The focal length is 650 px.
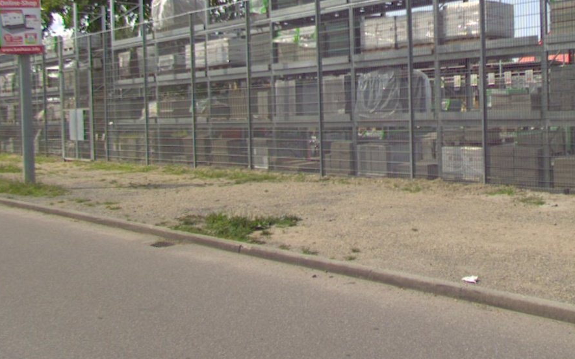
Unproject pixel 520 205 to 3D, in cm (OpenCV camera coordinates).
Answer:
(322, 37, 868)

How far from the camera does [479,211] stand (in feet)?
27.4

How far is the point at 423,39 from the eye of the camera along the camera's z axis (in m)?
12.5

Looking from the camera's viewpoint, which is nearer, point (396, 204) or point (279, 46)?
point (396, 204)

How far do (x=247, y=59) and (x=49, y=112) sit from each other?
39.6 feet

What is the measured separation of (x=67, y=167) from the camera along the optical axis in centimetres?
2196

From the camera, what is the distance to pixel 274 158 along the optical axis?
618 inches

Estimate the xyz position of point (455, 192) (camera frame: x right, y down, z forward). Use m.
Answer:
(2.72, 0.22, 10.31)

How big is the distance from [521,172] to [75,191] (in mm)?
8962

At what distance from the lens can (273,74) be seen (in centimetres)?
1528

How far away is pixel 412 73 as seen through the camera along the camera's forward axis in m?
11.9

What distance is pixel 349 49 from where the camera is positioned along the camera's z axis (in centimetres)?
1401

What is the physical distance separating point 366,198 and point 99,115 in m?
17.3

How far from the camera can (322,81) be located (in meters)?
14.0

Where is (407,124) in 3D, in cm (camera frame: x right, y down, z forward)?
(234, -104, 1243)

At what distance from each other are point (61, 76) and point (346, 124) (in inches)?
556

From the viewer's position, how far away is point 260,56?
52.7ft

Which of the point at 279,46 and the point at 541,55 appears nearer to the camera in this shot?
the point at 541,55

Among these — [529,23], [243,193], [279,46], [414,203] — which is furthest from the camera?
[279,46]

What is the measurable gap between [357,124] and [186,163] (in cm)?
645

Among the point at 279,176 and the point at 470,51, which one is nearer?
the point at 470,51

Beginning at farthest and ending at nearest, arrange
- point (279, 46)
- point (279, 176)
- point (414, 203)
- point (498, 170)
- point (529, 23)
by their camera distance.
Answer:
1. point (279, 46)
2. point (279, 176)
3. point (498, 170)
4. point (529, 23)
5. point (414, 203)

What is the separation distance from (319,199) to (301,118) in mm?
4209
